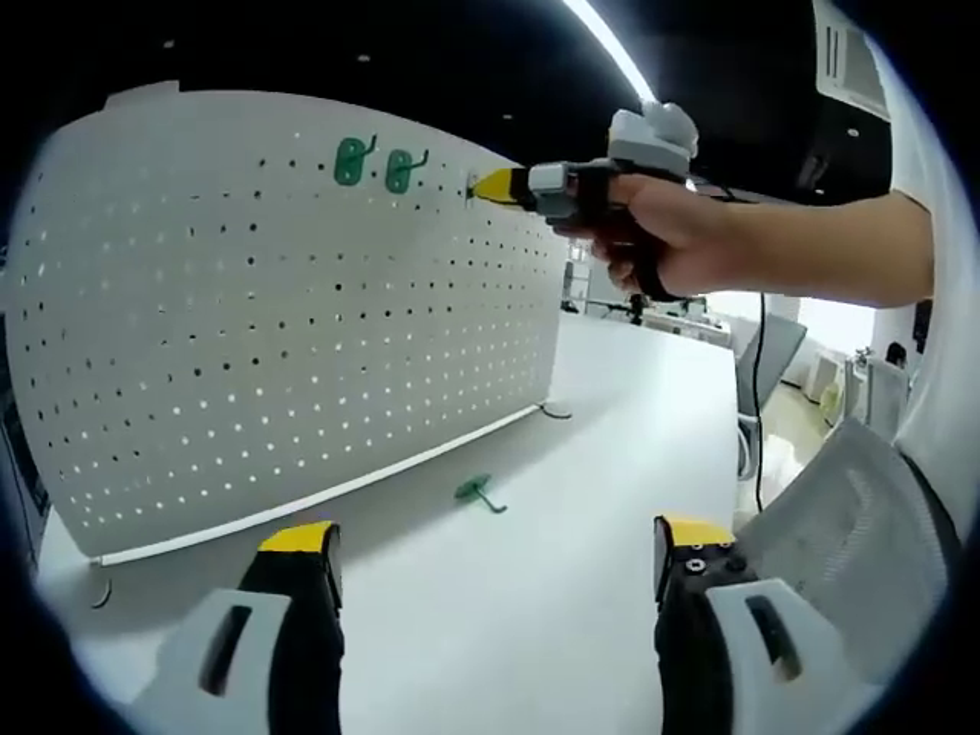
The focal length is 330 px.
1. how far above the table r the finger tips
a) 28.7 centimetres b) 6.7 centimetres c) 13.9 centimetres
c
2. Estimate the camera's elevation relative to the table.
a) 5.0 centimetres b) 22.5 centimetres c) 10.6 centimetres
b
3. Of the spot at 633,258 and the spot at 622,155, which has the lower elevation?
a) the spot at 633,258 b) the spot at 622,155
a
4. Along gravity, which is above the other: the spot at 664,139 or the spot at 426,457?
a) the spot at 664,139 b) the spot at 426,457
a
